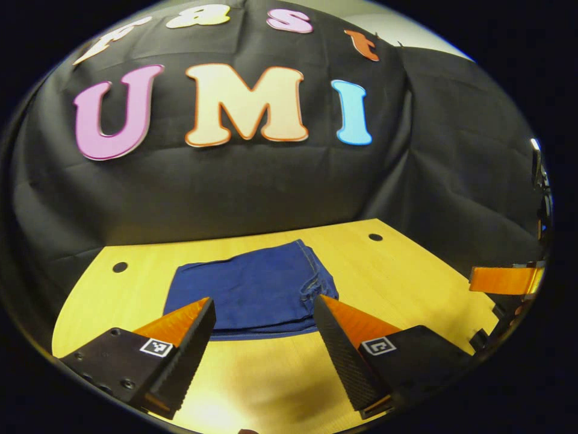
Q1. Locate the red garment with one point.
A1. The camera can't see the red garment from here.

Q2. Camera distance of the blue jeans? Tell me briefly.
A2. The depth at the blue jeans is 36.0 cm.

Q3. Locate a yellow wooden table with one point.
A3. <410, 283>

